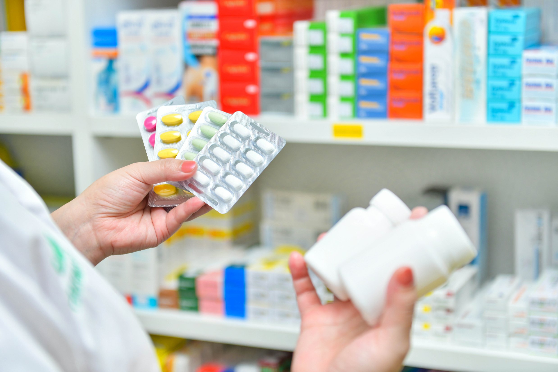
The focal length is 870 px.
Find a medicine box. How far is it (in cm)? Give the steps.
Pixel: (531, 242)
Edges: (529, 280), (534, 209)
Size in the image = √((534 - 529)² + (280 - 209)²) = 71 px
Physical size ≈ 10.1 cm
Distance from the camera = focal length · physical size / size in the image = 870 · 10.1 / 71 = 123.8 cm
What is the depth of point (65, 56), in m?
1.316
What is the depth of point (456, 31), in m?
1.092
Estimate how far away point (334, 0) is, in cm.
134.6
